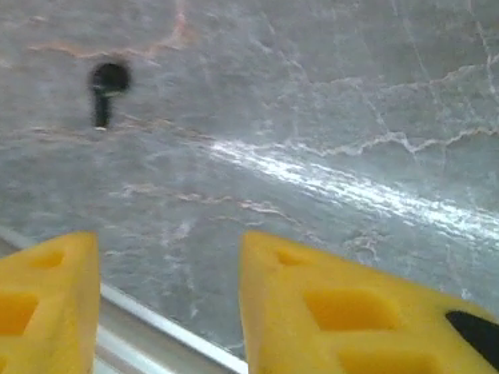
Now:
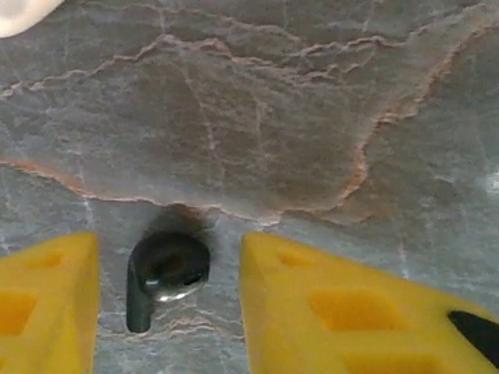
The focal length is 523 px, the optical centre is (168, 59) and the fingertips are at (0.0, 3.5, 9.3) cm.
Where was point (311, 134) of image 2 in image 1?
[162, 3]
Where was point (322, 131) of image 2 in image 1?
[165, 1]
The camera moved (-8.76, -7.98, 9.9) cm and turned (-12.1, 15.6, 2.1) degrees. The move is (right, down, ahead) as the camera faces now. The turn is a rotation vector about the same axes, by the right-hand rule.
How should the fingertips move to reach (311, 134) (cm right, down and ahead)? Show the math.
Match in image 1: (162, 3)
Lens distortion: small
With the camera's turn undone = (162, 3) rotated by (12.1, -15.6, -2.1) degrees = (7, -116)
Parallax in x = 7 - 311 = -304 px
Pixels from centre = 7 - 168 = -161 px
Depth = (focal length * move right - pixels from centre * move ahead) / parallax = (523 * (-8.76) - (-161) * 9.9) / (-304) = (-4581.48 - (-1593.9)) / (-304) = -2987.58 / (-304) = 9.8 cm
Right of the camera = (x - centre x) * depth / focal length = (311 - 168) * 9.8 / 523 = 2.7 cm
Down from the camera = (y - centre y) * depth / focal length = (134 - 59) * 9.8 / 523 = 1.4 cm
Offset = (right, down, depth) - fingertips = (2.7, 1.4, 9.8) - (0.0, 3.5, 9.3) = (2.7, -2.1, 0.5) cm
Between the fingers? maybe
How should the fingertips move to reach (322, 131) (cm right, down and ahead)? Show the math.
Match in image 1: (165, 1)
Lens distortion: small
With the camera's turn undone = (165, 1) rotated by (12.1, -15.6, -2.1) degrees = (10, -118)
Parallax in x = 10 - 322 = -312 px
Pixels from centre = 10 - 168 = -158 px
Depth = (focal length * move right - pixels from centre * move ahead) / parallax = (523 * (-8.76) - (-158) * 9.9) / (-312) = (-4581.48 - (-1564.2)) / (-312) = -3017.28 / (-312) = 9.7 cm
Right of the camera = (x - centre x) * depth / focal length = (322 - 168) * 9.7 / 523 = 2.9 cm
Down from the camera = (y - centre y) * depth / focal length = (131 - 59) * 9.7 / 523 = 1.3 cm
Offset = (right, down, depth) - fingertips = (2.9, 1.3, 9.7) - (0.0, 3.5, 9.3) = (2.9, -2.2, 0.4) cm
Between the fingers? no
